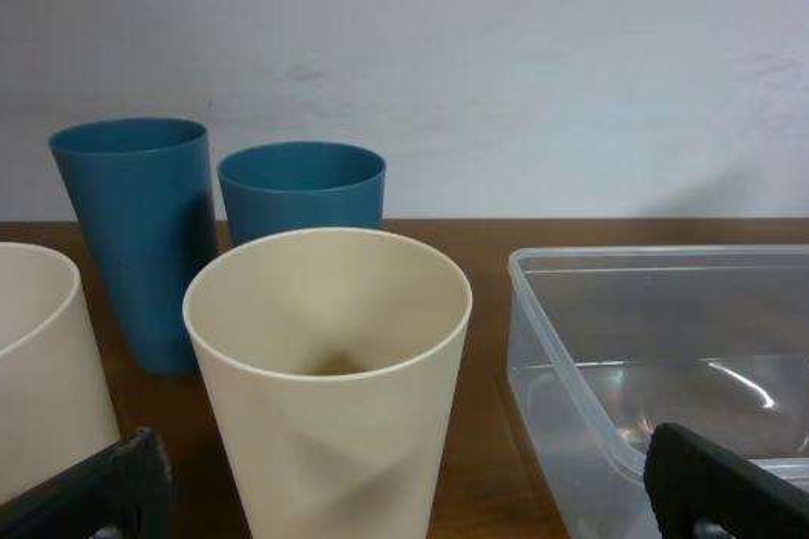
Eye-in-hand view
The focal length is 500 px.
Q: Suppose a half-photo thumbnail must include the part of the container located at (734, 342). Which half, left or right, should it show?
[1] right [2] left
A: 1
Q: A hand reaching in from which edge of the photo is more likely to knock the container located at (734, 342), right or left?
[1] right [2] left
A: 1
